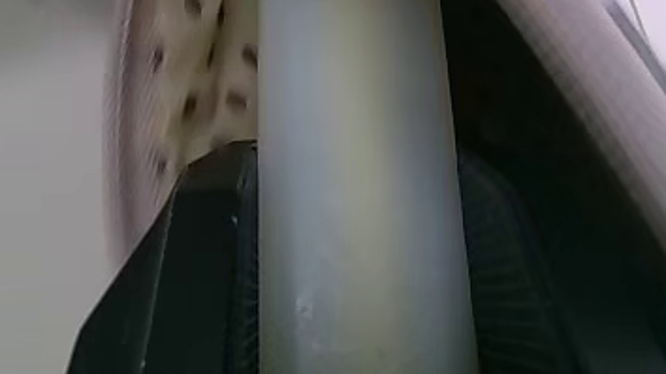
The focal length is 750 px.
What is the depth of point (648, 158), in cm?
6.1
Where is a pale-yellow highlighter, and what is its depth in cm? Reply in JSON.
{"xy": [354, 290], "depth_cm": 7.0}
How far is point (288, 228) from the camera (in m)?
0.074
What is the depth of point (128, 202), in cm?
11.3
